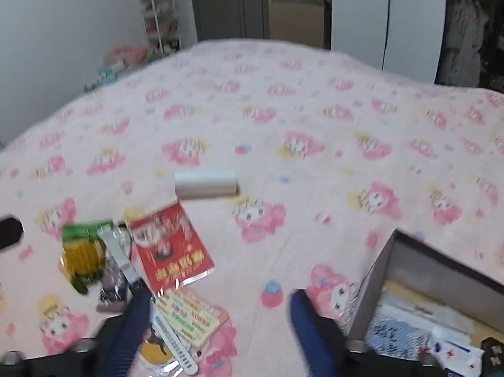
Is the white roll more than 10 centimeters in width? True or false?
False.

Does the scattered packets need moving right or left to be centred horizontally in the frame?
Right.

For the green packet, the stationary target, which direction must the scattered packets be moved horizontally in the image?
Left.

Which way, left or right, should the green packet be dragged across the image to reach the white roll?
Right.

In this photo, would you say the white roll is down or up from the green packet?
Up.

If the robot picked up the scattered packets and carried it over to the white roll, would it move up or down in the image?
Up.

